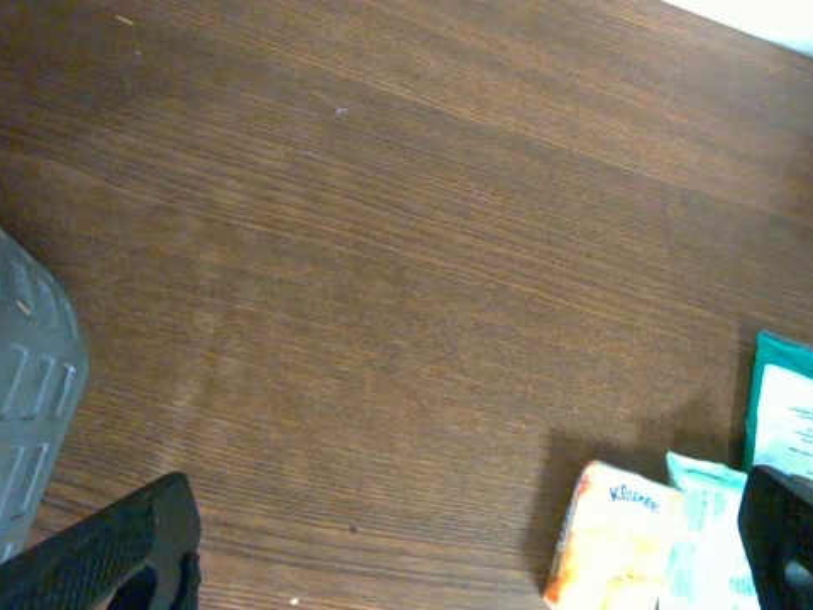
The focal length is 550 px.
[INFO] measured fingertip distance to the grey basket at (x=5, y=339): 17.9cm
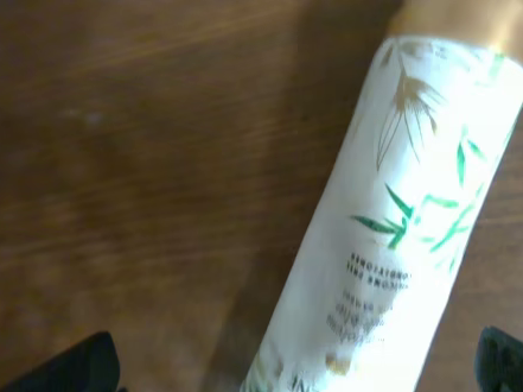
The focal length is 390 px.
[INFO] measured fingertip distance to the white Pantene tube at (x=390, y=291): 3.9cm
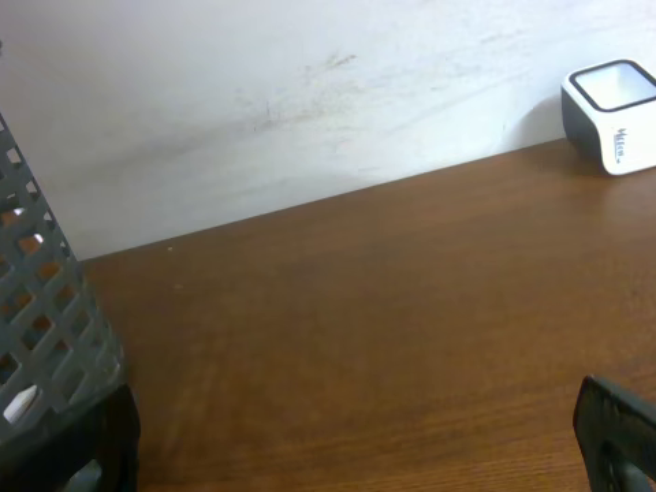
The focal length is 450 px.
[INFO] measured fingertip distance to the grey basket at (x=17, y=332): 25.3cm
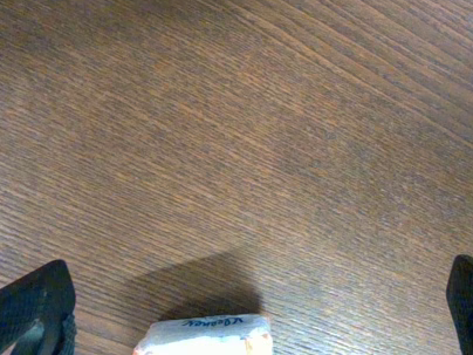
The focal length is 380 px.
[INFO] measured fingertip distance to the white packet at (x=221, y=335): 6.9cm
